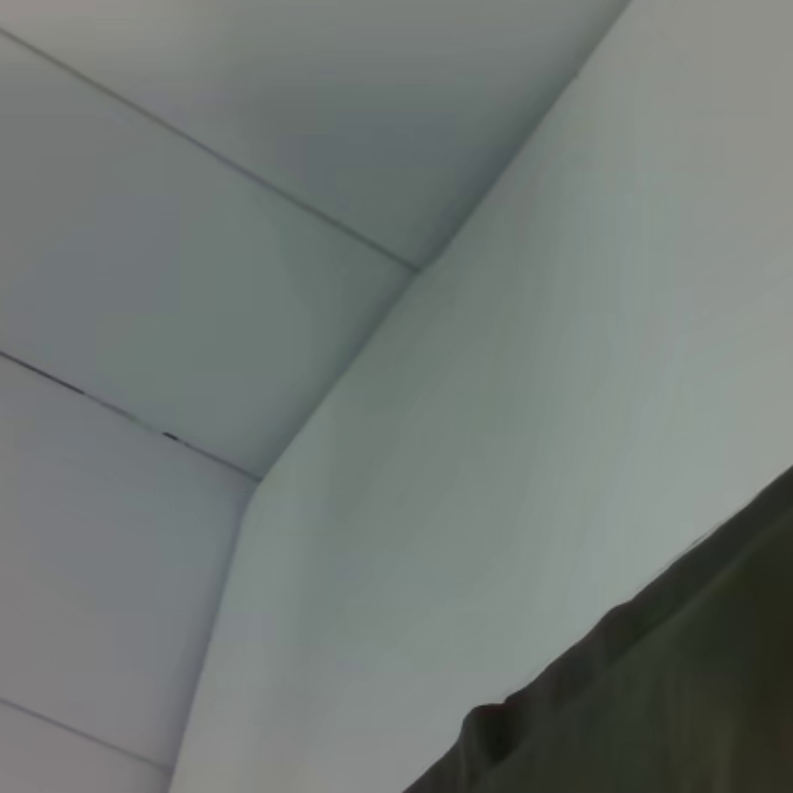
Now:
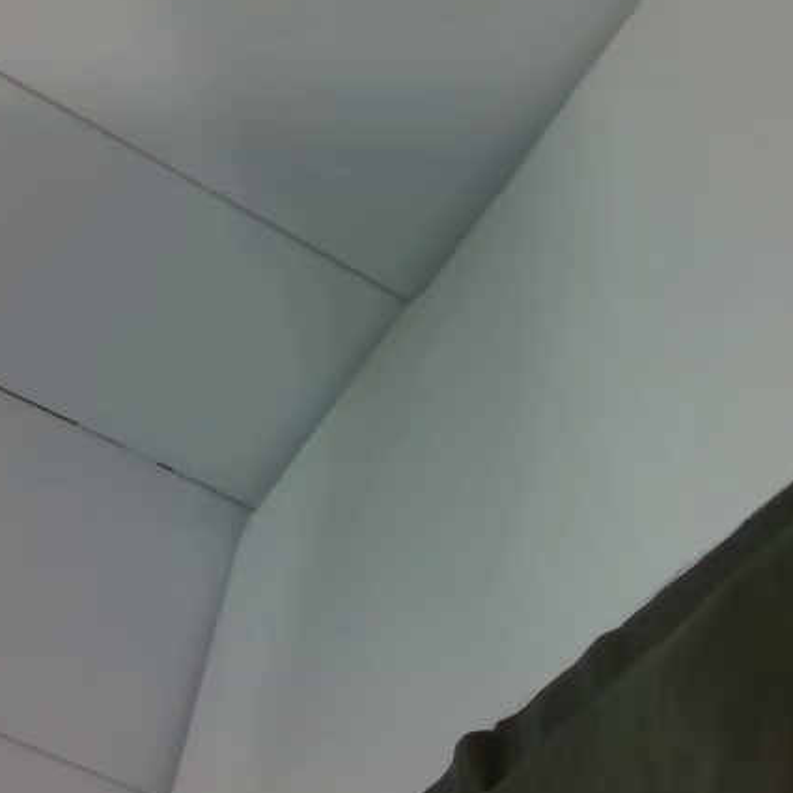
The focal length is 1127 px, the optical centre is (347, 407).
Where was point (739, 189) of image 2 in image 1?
[761, 153]
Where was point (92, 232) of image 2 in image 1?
[99, 198]
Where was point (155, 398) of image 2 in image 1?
[162, 368]
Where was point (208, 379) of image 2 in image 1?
[215, 349]
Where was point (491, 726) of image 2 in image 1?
[501, 700]
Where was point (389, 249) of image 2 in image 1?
[399, 218]
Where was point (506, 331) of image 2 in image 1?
[518, 300]
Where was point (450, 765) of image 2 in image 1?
[458, 739]
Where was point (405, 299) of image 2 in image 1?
[416, 269]
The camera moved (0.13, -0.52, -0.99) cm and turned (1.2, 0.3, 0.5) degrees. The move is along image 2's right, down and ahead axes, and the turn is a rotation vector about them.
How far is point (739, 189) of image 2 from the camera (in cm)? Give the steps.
Same point in image 1: (761, 153)
Lens distortion: small
With the camera's turn undone = (761, 153) rotated by (-1.2, -0.3, -0.5) degrees = (750, 175)
Parallax in y = 175 - 189 = -14 px
Pixels from centre = 175 - 407 = -232 px
Depth = (focal length * move down - pixels from centre * move ahead) / parallax = (1127 * (-0.52) - (-232) * (-0.99)) / (-14) = (-586.04 - 229.68) / (-14) = -815.72 / (-14) = 58.3 cm
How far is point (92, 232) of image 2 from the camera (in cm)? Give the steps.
Same point in image 1: (99, 198)
Lens distortion: small
With the camera's turn undone = (99, 198) rotated by (-1.2, -0.3, -0.5) degrees = (92, 224)
Parallax in y = 224 - 232 = -8 px, too small to triangulate
Estimated depth ≈ 108.5 cm
